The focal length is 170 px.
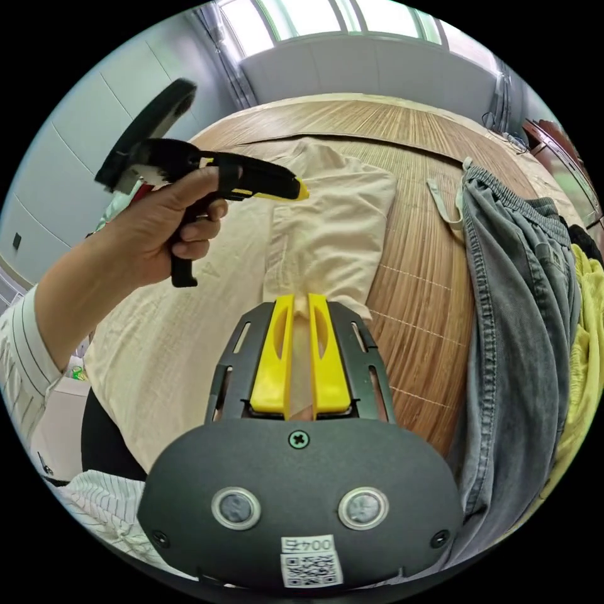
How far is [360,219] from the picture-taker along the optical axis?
198 millimetres

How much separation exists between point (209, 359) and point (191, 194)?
17.3cm

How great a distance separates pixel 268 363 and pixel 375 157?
409 mm

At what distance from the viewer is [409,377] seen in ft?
0.48

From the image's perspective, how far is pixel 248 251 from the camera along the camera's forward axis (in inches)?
8.98

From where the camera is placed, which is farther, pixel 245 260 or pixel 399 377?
pixel 245 260

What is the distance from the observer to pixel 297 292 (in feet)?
0.59

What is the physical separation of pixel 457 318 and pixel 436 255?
82 mm

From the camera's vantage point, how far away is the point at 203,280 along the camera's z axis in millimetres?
228

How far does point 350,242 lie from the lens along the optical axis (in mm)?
190

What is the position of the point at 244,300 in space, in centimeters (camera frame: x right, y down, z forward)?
(-7.0, -0.6, 20.4)

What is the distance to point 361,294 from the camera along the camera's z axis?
0.17 meters

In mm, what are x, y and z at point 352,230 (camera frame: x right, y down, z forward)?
(59, -89, 191)

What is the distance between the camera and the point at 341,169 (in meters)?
0.25

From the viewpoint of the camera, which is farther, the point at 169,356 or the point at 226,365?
the point at 169,356

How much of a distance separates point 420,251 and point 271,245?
0.19 m

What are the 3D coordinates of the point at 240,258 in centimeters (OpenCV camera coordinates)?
(-8.6, -6.4, 22.7)

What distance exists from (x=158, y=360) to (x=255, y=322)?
227 mm

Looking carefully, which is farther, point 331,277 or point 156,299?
point 156,299

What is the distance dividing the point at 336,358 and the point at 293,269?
13.4 centimetres

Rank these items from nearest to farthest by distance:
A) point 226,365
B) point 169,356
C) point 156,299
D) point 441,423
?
point 226,365, point 441,423, point 169,356, point 156,299

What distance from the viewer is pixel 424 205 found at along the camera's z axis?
0.672ft

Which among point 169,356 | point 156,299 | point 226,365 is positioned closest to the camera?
point 226,365
